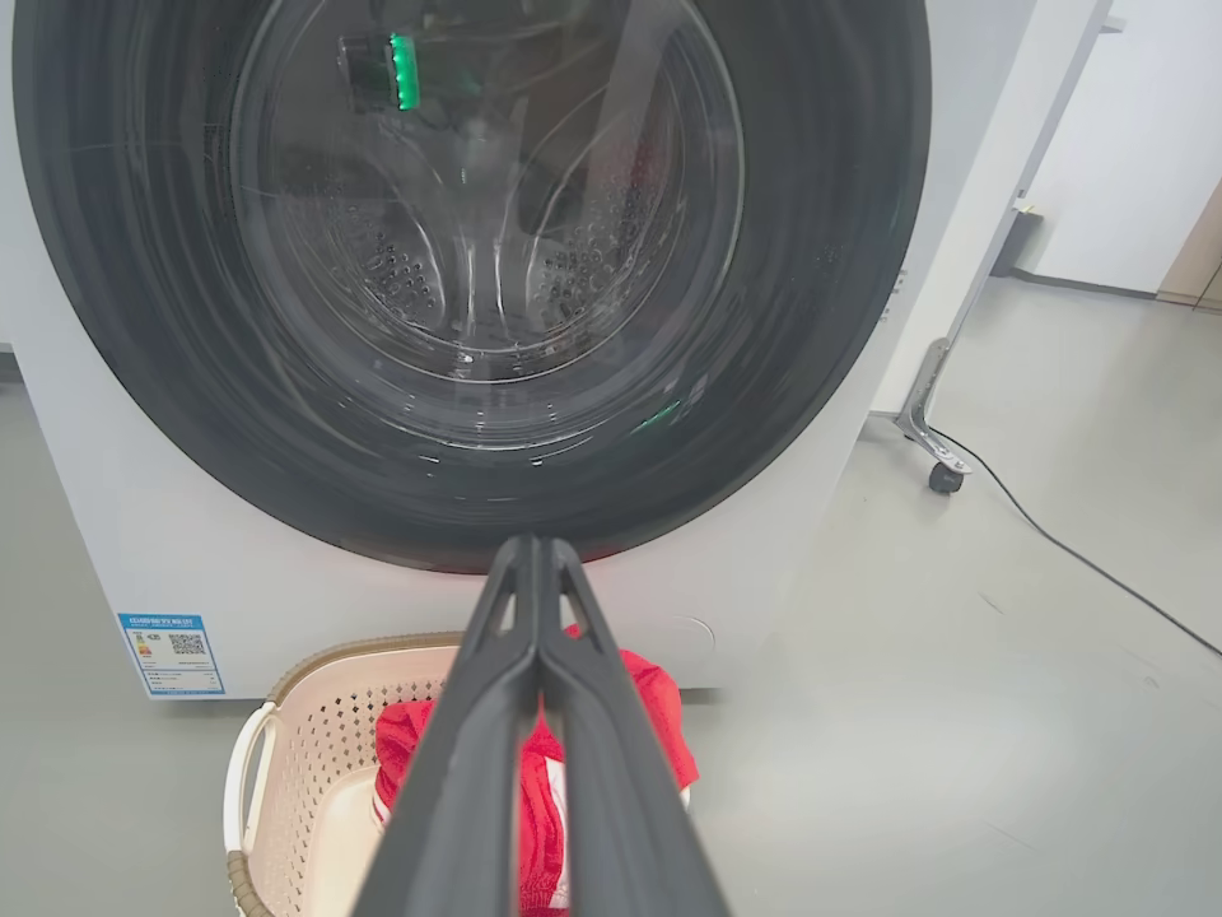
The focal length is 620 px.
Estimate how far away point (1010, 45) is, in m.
0.306
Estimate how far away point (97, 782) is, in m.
0.480
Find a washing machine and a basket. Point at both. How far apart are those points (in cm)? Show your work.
Washing machine: at (446, 256), depth ≈ 38.0 cm
Basket: at (299, 825), depth ≈ 43.2 cm
Gap in the image plane ≈ 39.4 cm
Depth gap = 43.2 - 38.0 = 5.2 cm
Distance = sqrt(gap in the image plane^2 + depth gap^2) = sqrt(39.4^2 + 5.2^2) = 39.7 cm
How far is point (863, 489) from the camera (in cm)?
100.5
